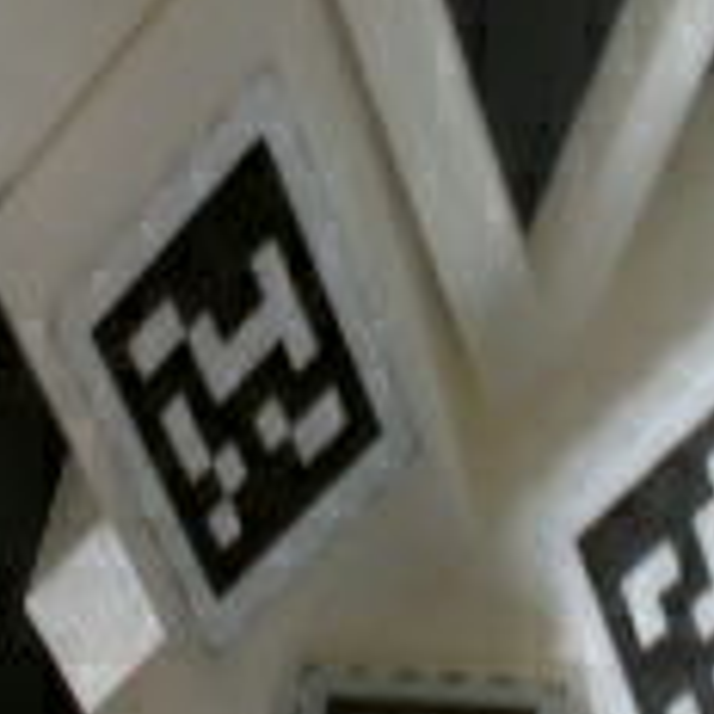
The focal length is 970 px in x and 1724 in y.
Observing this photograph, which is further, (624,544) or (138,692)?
(138,692)

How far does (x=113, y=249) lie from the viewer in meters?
0.088

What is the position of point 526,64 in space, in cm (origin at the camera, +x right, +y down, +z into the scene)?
(3.2, -3.1, 18.4)

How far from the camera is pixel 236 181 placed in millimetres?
87

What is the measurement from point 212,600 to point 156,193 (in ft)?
0.079

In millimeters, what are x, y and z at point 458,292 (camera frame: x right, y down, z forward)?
(10, -4, 97)

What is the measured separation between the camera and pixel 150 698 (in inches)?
4.53

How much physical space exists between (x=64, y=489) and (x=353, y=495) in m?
0.112

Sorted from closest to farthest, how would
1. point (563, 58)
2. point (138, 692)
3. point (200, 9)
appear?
1. point (200, 9)
2. point (138, 692)
3. point (563, 58)

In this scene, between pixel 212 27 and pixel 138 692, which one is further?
pixel 138 692

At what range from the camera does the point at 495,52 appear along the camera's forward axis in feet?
0.601

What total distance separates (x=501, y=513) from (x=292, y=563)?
0.068ft

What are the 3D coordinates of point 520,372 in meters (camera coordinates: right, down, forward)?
(0.017, 0.001, 0.099)

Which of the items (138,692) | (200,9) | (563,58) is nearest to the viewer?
(200,9)

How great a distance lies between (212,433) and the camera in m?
0.092

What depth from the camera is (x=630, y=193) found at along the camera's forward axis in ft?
0.315

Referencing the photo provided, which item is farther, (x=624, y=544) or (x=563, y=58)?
(x=563, y=58)

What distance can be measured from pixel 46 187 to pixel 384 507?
35mm

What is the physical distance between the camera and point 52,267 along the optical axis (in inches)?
3.49

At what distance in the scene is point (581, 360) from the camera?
0.319 feet

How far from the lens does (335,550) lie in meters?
0.095
